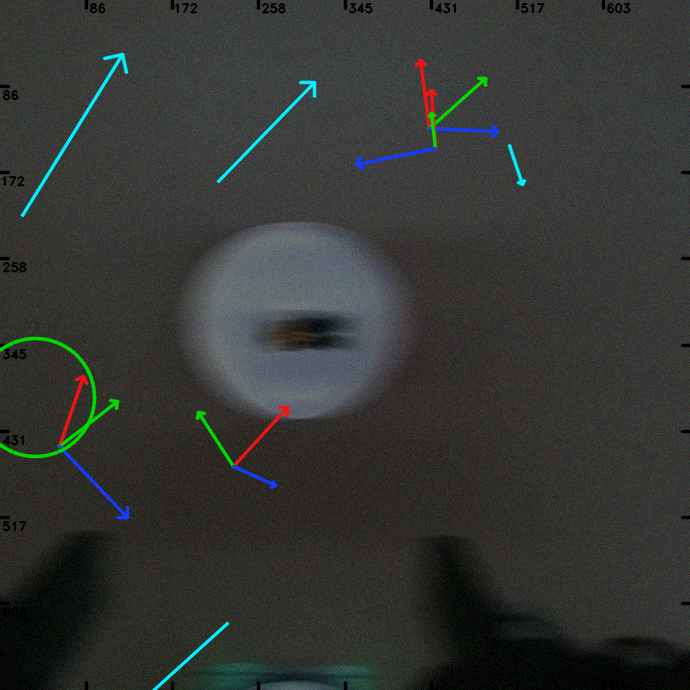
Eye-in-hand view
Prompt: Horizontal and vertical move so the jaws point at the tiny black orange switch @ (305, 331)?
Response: right: 12 mm / up: 36 mm

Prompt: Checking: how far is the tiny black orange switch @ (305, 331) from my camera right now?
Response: 481 mm

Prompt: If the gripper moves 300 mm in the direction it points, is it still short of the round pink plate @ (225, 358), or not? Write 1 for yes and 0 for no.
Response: 1

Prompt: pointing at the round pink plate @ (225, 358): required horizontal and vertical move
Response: left: 64 mm / up: 7 mm

